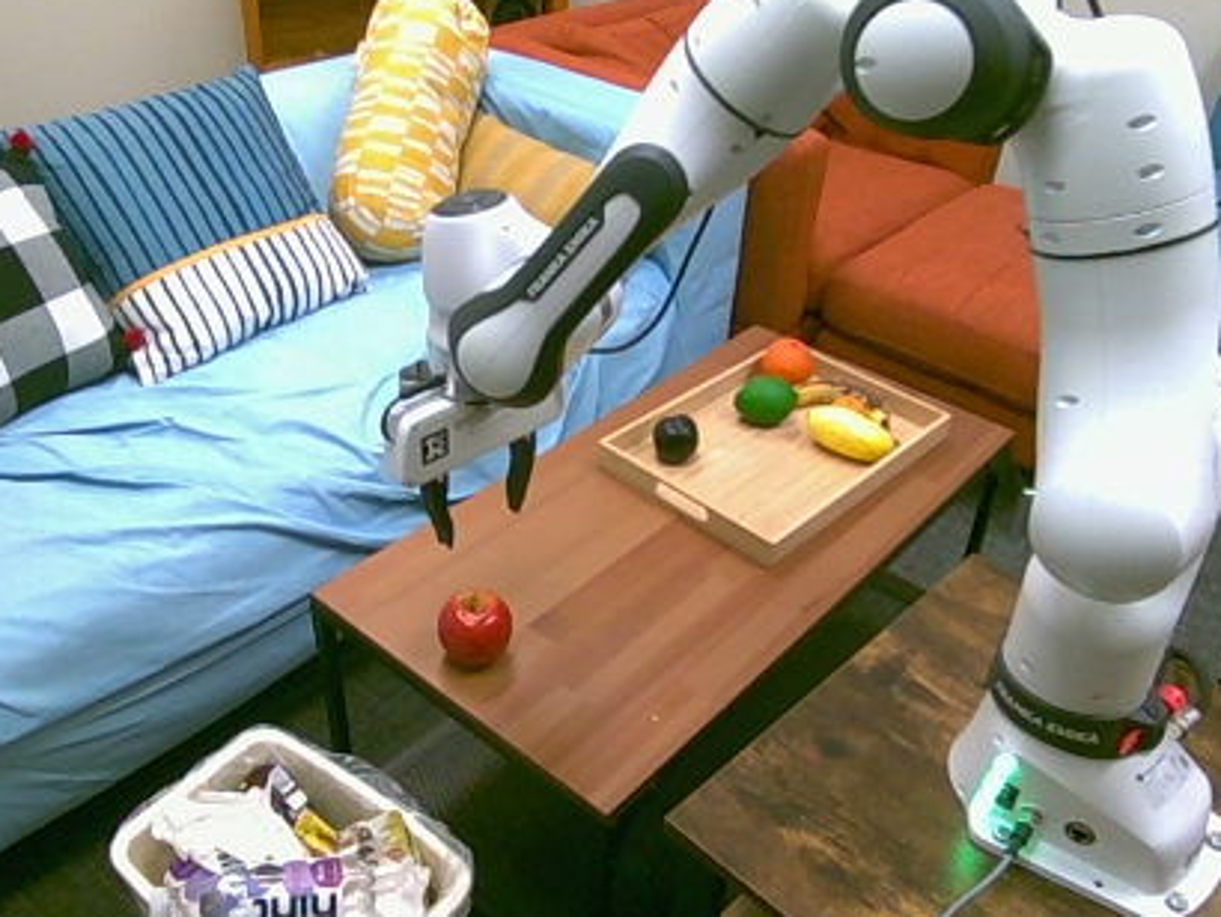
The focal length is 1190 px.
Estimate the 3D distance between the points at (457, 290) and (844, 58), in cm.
37.8
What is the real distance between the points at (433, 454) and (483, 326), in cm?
20.7
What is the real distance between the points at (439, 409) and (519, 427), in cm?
11.0
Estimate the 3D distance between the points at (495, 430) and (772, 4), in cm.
49.4
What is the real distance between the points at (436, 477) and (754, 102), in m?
0.476
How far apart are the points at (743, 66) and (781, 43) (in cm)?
3.0
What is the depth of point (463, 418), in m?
1.107
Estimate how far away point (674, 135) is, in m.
0.833
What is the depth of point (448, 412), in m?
1.086
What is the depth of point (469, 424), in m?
1.112
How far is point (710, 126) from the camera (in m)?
0.825
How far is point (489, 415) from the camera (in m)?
1.126
